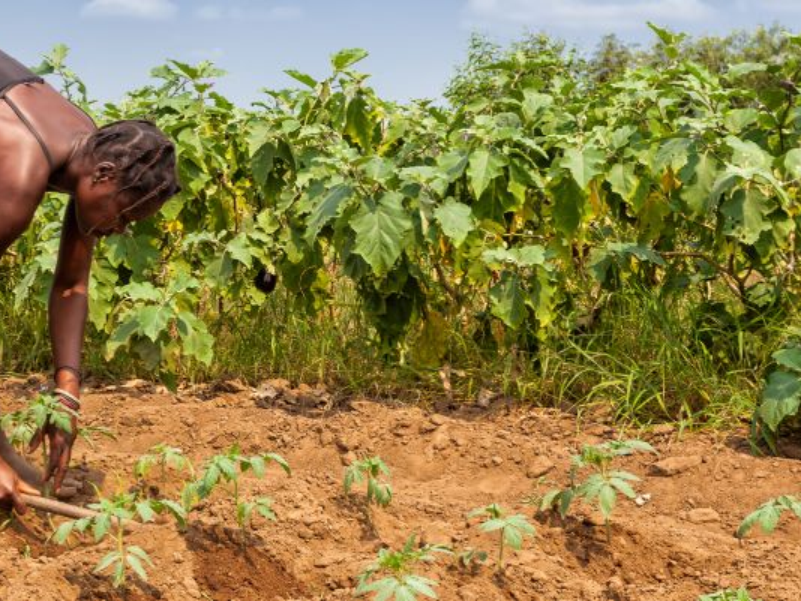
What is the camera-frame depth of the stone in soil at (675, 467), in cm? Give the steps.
Edges: (649, 471), (702, 458)
Physical span across the view ≈ 15.8 cm
Span in the image = sqrt((702 - 649)^2 + (471 - 458)^2) = 55 px
Focal length ≈ 1350 px
Depth = focal length * physical span / span in the image = 1350 * 15.8 / 55 = 387.8 cm
